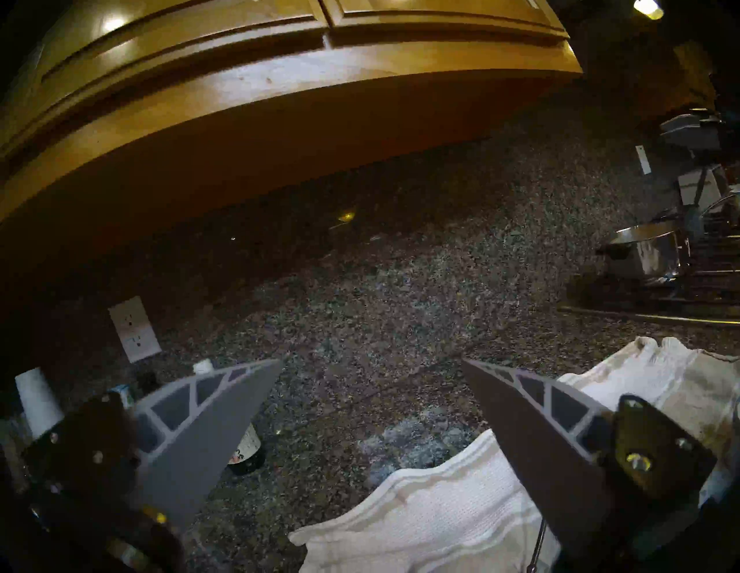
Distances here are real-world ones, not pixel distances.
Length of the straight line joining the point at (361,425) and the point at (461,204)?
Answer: 510 millimetres
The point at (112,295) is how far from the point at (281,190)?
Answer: 376 millimetres
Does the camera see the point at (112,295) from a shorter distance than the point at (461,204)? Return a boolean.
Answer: true
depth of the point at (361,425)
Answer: 485 millimetres
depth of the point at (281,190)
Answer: 528 millimetres
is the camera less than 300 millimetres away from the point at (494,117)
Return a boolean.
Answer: false
